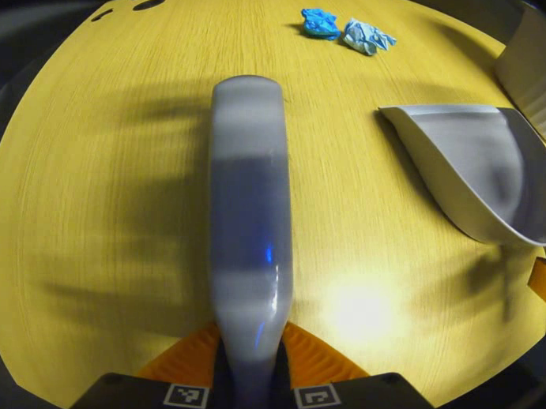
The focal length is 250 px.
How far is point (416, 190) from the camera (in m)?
0.16
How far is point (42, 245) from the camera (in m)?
0.15
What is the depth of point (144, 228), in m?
0.16
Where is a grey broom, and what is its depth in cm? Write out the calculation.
Pixel: (250, 220)
Endpoints: (210, 282), (291, 282)
Span in the image = 291 - 210 = 81 px
Physical span ≈ 3.5 cm
Depth = focal length × physical span / span in the image = 250 × 3.5 / 81 = 10.8 cm
